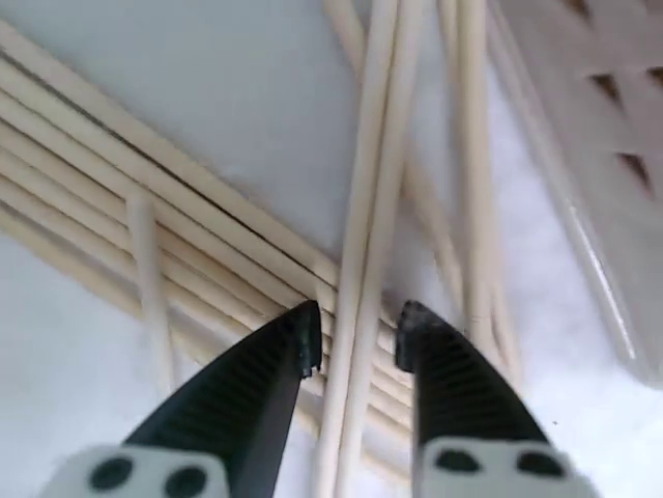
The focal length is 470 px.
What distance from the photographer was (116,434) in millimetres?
145

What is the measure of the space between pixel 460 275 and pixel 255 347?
63 millimetres

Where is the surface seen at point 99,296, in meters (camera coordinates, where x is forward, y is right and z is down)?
(0.132, -0.068, 0.013)

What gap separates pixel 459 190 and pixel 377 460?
9.1cm

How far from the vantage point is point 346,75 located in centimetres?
12.1

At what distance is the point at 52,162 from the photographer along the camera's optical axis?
121mm

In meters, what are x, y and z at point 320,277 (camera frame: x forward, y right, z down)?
(0.134, -0.006, 0.008)

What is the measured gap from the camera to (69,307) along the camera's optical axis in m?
0.133

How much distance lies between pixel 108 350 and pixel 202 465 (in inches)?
3.10

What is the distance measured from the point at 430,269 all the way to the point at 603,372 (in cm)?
7.3

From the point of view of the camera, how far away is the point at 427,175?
13.1cm

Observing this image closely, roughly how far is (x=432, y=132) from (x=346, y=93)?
0.026 m

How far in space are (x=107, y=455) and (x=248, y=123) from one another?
0.270 ft

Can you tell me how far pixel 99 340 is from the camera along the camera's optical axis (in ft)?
0.449

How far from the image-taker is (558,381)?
157 millimetres

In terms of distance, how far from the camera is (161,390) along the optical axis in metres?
0.141

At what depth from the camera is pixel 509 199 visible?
137 millimetres

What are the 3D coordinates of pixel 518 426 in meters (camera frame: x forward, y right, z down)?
(0.085, 0.032, 0.032)
